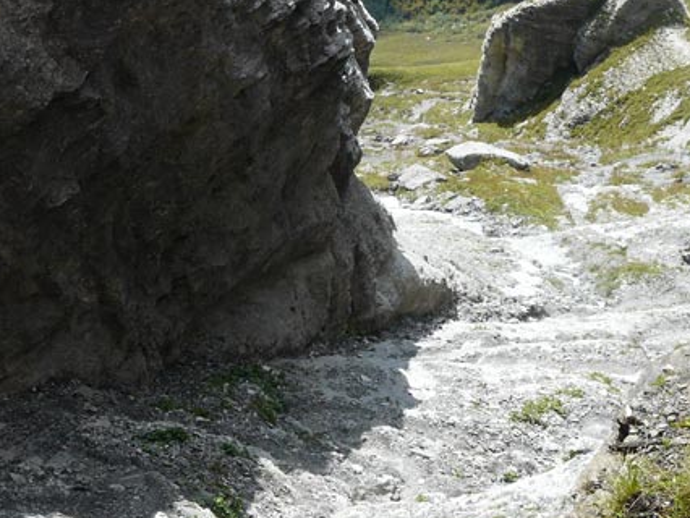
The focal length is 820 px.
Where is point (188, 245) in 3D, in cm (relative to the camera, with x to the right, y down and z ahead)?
(-588, -49, 3088)

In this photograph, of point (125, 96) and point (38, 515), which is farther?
point (125, 96)

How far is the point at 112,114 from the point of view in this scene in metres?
24.8

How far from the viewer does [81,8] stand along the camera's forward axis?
2272 cm

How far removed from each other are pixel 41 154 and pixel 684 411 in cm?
1814

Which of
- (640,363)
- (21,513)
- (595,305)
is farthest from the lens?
(595,305)

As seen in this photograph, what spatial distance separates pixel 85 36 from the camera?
2299 centimetres

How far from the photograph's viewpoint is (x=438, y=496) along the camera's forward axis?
25.7 meters

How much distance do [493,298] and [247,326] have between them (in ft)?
61.8

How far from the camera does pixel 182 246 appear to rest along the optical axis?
30727 mm

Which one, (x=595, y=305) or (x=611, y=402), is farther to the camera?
(x=595, y=305)

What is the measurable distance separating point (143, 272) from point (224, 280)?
4.14 meters

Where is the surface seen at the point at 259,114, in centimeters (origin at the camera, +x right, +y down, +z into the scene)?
(-313, -526, 3039)

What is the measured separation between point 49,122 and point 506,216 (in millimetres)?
46868

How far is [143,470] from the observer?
75.6ft

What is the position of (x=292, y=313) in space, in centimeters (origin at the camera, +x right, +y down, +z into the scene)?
(-233, 241, 3613)

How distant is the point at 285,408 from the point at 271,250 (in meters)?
7.20

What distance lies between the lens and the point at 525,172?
77.3m

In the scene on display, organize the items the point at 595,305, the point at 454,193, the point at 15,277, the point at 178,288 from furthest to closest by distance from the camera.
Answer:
the point at 454,193
the point at 595,305
the point at 178,288
the point at 15,277

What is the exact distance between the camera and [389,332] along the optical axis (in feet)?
138

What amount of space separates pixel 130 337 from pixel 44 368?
144 inches

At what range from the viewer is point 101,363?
27.6 m

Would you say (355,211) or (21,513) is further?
(355,211)
